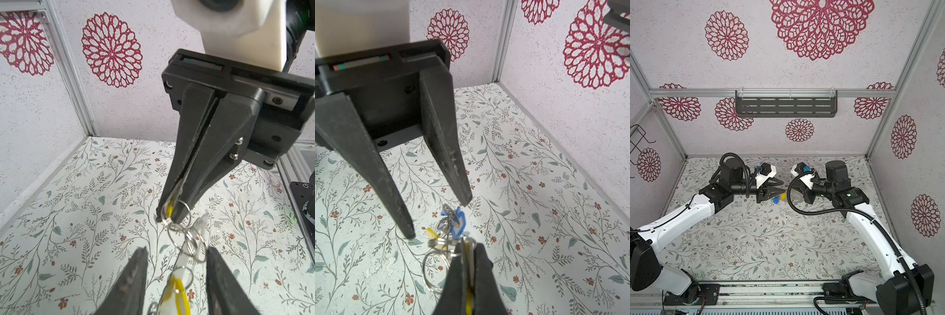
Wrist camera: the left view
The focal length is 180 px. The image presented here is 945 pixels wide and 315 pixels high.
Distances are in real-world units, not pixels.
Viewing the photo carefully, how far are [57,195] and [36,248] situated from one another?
145 mm

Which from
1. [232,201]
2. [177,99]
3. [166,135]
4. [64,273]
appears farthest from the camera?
[166,135]

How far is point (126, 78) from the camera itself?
0.644 metres

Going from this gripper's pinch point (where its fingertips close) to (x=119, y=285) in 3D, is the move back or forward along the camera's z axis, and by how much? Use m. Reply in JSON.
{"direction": "back", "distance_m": 0.025}

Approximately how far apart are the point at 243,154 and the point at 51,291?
0.431m

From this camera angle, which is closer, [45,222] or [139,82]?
[45,222]

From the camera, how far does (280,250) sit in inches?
13.91

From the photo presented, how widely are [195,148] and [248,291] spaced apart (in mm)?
345

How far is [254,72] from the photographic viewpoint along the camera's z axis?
105 millimetres

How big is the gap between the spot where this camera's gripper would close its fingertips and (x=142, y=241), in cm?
34.6

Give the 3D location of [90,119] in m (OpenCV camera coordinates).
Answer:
(-0.279, -0.151, 0.785)

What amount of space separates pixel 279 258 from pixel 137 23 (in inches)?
26.58

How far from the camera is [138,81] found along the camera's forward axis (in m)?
0.640

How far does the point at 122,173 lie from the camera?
1.916 ft

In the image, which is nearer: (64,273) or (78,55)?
(64,273)

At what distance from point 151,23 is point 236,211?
0.550 meters

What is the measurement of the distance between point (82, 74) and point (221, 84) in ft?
2.283

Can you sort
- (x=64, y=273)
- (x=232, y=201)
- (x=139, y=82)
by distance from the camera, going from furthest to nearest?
1. (x=139, y=82)
2. (x=232, y=201)
3. (x=64, y=273)

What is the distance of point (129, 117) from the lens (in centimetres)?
74.0

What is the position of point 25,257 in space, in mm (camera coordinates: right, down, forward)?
(-287, 206, 424)

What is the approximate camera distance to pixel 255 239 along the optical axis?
376mm

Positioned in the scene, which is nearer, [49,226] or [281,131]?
[281,131]

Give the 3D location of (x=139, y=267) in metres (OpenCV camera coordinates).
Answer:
(-0.007, 0.045, 0.080)

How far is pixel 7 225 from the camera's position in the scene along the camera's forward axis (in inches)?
19.37

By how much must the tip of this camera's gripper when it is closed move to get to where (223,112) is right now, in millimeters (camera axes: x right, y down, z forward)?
(30, -75, 7)

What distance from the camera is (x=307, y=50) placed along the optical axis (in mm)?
445

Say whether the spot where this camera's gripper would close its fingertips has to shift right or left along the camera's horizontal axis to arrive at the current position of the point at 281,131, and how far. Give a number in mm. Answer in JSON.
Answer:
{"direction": "right", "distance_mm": 73}
